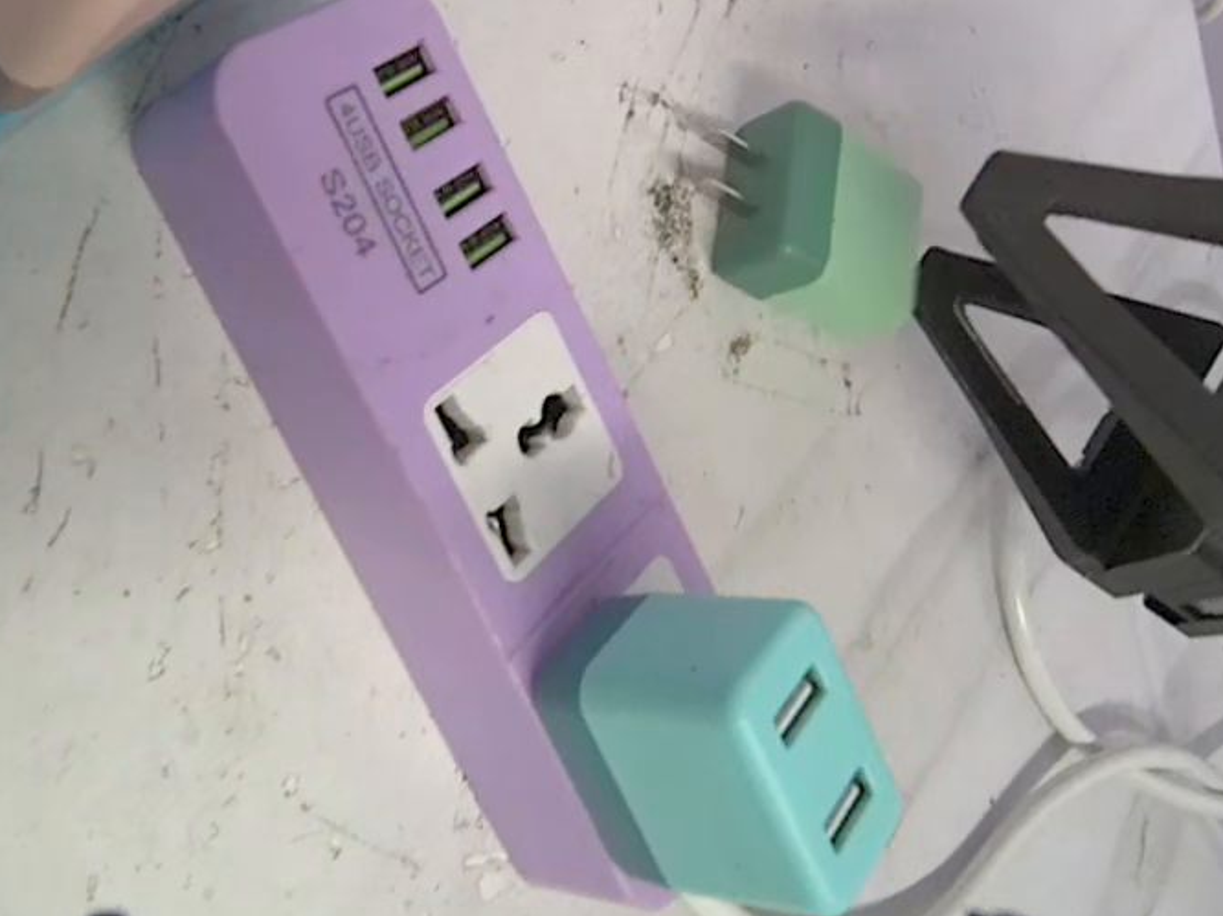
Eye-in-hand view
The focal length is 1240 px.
To crop away whatever lies beyond the green plug at 812,223, on the side opposite the purple power strip, which edge of the image would you trim, left or right? -> right
In a photo editor, should I drag the green plug at 812,223 left or right to bring it horizontally closer to the purple power strip? -> left
Suppose someone insists the purple power strip is not farther from the camera than the green plug at 812,223. Are they wrong or right? -> right
If the socket shifted slightly left in the frame, would the horizontal distance between the socket and the teal plug at 729,748 shrink? -> no
Scanning the picture right to left like Arabic text, which would you reach first, the teal plug at 729,748 or the socket? -> the teal plug
